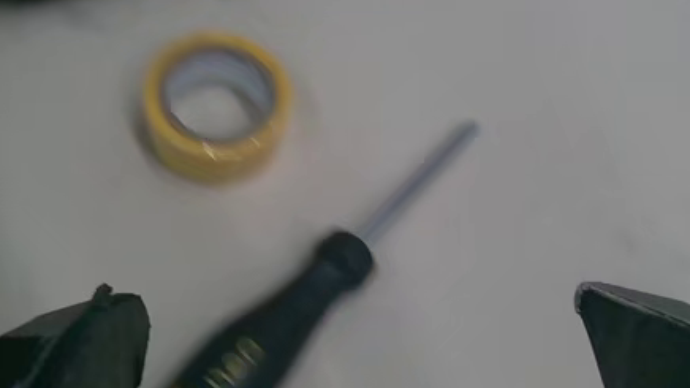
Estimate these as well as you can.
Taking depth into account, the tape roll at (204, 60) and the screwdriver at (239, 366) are 0.099 m apart.
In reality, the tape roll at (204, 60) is 0.043 m wide.
